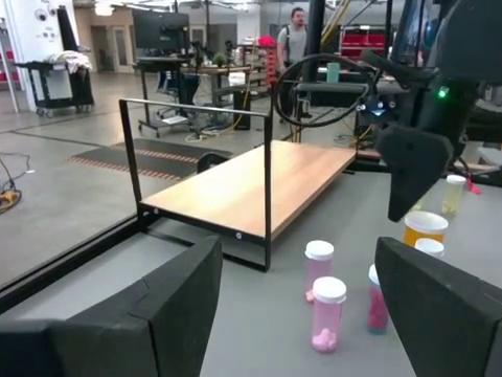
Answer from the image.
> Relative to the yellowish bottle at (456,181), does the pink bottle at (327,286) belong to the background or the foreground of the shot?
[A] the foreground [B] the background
A
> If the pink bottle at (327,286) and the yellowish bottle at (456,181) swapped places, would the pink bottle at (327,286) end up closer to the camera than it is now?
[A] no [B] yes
A
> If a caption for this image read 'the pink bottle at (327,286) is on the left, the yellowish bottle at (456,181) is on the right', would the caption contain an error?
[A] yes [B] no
B
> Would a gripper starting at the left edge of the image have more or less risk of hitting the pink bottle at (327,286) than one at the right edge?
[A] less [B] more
A
